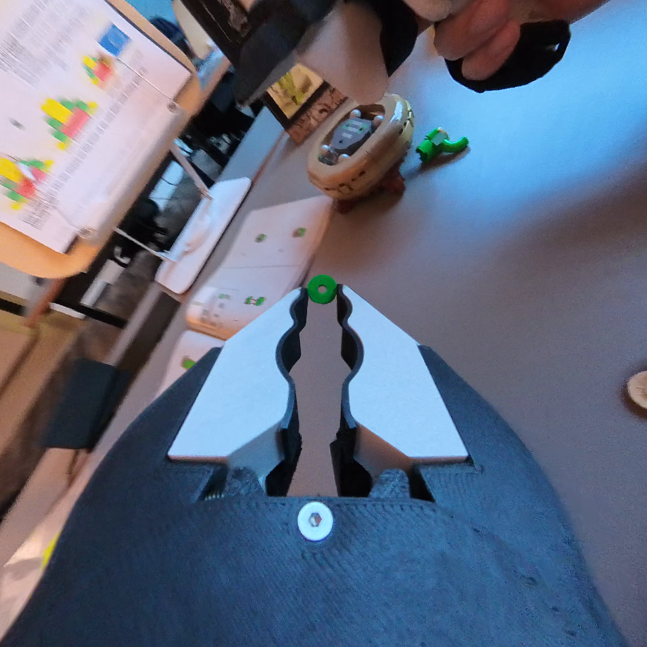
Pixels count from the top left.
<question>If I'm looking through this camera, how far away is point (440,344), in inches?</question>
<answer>approx. 7.2 in</answer>
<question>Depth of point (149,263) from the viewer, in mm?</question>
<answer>approx. 3204 mm</answer>
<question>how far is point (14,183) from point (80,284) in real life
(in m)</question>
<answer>approx. 1.306 m</answer>
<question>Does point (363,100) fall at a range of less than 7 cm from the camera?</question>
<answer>no</answer>
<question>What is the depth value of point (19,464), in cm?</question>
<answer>approx. 302.9 cm</answer>
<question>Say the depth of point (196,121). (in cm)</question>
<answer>approx. 151.6 cm</answer>
